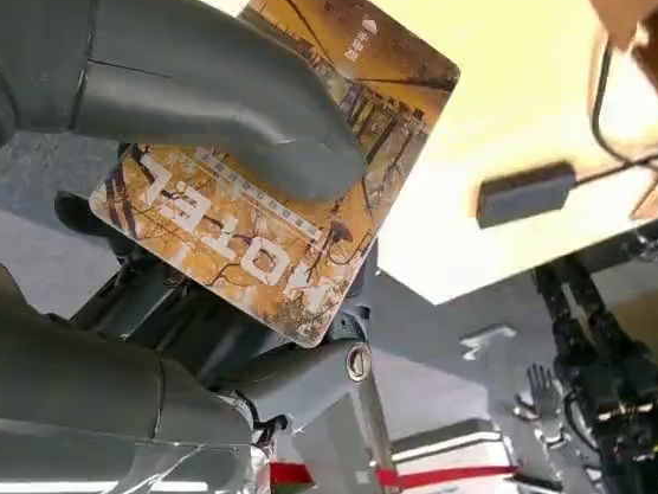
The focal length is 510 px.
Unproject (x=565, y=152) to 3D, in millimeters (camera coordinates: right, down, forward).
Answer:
(182, -73, 395)

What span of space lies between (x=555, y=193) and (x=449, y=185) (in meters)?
0.092

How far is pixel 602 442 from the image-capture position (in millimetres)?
1788

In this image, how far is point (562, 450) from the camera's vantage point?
1771 mm

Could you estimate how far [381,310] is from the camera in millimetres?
2904

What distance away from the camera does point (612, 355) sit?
1934mm

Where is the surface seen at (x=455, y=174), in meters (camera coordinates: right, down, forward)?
(0.097, -0.056, 0.398)

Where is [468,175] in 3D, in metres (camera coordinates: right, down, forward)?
(0.109, -0.056, 0.404)

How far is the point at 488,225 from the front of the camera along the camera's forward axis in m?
0.442

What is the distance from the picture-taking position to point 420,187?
1.325 ft

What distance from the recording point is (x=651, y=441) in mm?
1755

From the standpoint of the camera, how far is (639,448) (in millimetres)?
1753

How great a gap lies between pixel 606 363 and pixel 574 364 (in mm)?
113

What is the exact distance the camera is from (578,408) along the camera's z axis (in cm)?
186.4
